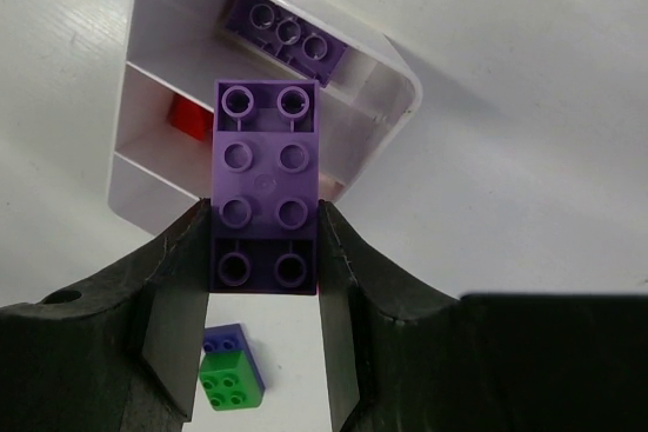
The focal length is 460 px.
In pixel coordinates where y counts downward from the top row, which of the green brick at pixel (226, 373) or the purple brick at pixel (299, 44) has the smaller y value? the purple brick
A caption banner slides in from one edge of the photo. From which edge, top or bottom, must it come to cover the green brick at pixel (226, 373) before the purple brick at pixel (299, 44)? bottom
